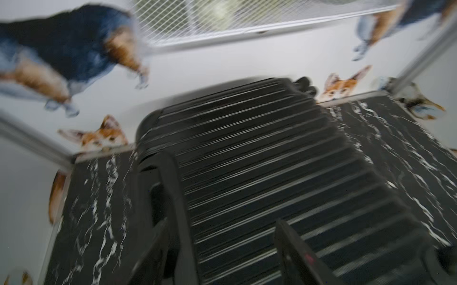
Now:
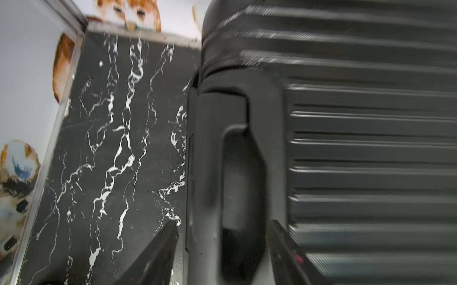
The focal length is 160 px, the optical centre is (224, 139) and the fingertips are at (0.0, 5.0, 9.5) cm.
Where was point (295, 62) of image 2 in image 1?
[174, 144]
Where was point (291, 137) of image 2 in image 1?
[181, 178]
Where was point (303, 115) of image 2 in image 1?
[184, 165]
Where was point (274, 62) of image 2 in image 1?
[165, 147]
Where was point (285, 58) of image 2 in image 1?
[169, 144]
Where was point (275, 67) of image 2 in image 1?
[167, 149]
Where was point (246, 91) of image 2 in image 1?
[157, 165]
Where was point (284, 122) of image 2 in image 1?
[176, 172]
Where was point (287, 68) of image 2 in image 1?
[172, 148]
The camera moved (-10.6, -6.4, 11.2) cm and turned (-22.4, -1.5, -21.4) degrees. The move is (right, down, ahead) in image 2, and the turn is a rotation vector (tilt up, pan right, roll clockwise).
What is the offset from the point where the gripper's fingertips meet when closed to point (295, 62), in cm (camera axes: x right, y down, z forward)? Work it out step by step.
In image 1: (174, 144)
Lens distortion: small
With the camera's turn undone = (174, 144) rotated by (22.4, 1.5, 21.4) degrees = (188, 60)
Disparity in x = 188 - 295 = -107 px
Pixels from centre = 188 - 224 = -36 px
Depth = (focal length · move right - pixels from centre · move ahead) / disparity = (160 · (-10.6) - (-36) · 11.2) / (-107) = (-1696 - (-403.2)) / (-107) = -1292.8 / (-107) = 12.1 cm
Right of the camera ≈ 5.4 cm
Down from the camera ≈ -5.4 cm
Offset = (right, down, depth) - fingertips = (5.4, -5.4, 12.1) - (0.0, 5.0, 9.5) = (5.4, -10.4, 2.6) cm
Between the fingers? no
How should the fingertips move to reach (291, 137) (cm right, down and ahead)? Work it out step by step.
In image 1: (181, 178)
Lens distortion: small
With the camera's turn undone = (181, 178) rotated by (22.4, 1.5, 21.4) degrees = (186, 98)
Disparity in x = 186 - 291 = -105 px
Pixels from centre = 186 - 224 = -38 px
Depth = (focal length · move right - pixels from centre · move ahead) / disparity = (160 · (-10.6) - (-38) · 11.2) / (-105) = (-1696 - (-425.6)) / (-105) = -1270.4 / (-105) = 12.1 cm
Right of the camera = (x - centre x) · depth / focal length = (291 - 224) · 12.1 / 160 = 5.1 cm
Down from the camera = (y - centre y) · depth / focal length = (137 - 139) · 12.1 / 160 = -0.2 cm
Offset = (right, down, depth) - fingertips = (5.1, -0.2, 12.1) - (0.0, 5.0, 9.5) = (5.1, -5.2, 2.6) cm
Between the fingers? no
